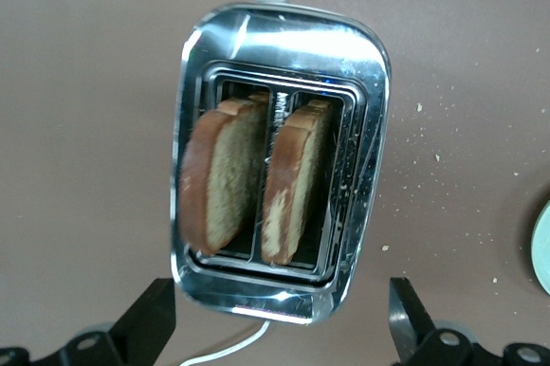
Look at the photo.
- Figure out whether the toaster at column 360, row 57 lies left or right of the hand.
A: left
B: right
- B
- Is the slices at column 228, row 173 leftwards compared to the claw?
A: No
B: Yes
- B
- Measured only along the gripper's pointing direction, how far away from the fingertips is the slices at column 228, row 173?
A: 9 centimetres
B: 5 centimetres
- A
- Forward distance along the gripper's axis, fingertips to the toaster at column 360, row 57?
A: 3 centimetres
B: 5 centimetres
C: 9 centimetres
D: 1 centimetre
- C
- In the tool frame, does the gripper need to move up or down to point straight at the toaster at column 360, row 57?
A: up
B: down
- A
